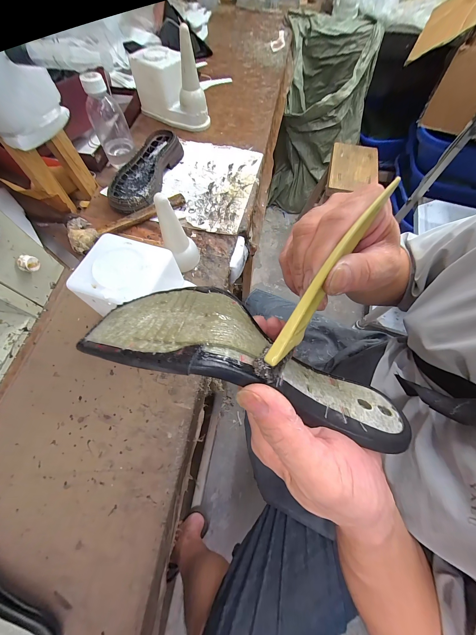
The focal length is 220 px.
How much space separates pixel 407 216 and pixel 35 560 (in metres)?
1.404

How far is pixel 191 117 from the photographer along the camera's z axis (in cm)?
59.7

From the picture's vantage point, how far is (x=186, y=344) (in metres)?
0.120

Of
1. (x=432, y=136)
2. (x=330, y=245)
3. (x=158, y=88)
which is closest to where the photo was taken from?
(x=330, y=245)

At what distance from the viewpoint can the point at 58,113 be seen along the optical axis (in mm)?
367

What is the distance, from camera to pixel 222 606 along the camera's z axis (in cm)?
33.4

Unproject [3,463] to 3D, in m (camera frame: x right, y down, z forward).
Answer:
(-0.312, 0.194, 0.296)

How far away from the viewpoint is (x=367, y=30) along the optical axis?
35.26 inches

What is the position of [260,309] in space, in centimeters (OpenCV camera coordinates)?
(6.1, -2.2, 61.5)

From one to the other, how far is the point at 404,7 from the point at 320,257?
1.501m

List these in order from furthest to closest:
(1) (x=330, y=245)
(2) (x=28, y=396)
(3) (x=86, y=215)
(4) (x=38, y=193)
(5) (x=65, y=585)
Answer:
1. (3) (x=86, y=215)
2. (4) (x=38, y=193)
3. (2) (x=28, y=396)
4. (5) (x=65, y=585)
5. (1) (x=330, y=245)

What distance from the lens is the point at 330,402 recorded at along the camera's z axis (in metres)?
0.155

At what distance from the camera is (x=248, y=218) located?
0.490m

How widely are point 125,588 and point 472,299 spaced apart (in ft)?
1.566

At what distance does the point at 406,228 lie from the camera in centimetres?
100.5

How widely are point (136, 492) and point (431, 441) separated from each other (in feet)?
1.129

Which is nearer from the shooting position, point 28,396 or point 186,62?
point 28,396

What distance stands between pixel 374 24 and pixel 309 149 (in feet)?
1.398

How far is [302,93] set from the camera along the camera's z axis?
1017mm

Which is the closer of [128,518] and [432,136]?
[128,518]

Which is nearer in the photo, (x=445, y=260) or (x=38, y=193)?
(x=445, y=260)

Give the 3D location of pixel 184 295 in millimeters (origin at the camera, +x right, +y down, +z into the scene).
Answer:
(-40, -17, 169)

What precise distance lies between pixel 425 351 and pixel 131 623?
0.431 metres
